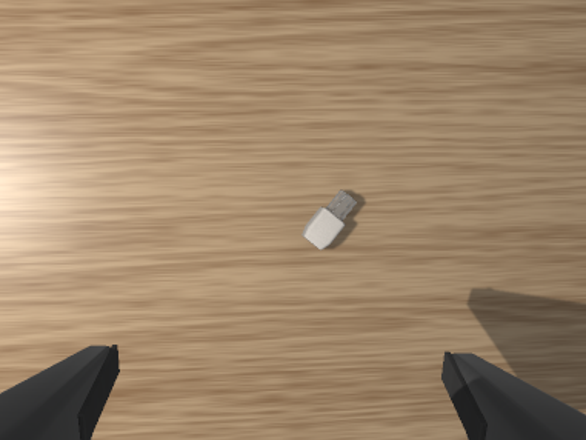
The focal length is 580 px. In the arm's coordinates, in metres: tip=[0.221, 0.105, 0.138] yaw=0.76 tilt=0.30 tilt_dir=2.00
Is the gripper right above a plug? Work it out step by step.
Plug: pixel (328, 220)
Where the gripper would land: (242, 259)
Error right in the picture ≈ 0.050 m
Error up in the picture ≈ 0.025 m
Picture right, in the arm's axes = (cos(yaw), sin(yaw)) = (cos(0.76), sin(0.76)) = (0.725, 0.689)
Picture up, in the arm's axes = (-sin(yaw), cos(yaw)) = (-0.689, 0.725)
Move = error right × picture right + error up × picture up = 0.050 × (0.725, 0.689) + 0.025 × (-0.689, 0.725) = (0.019, 0.053) m
Goal = tip + move = (0.221, 0.105) + (0.019, 0.053) = (0.240, 0.158) m
Length of the move = √(0.019² + 0.053²) = 0.056 m
Lined up (within 0.02 m)? 0.056 ≥ 0.02, so no
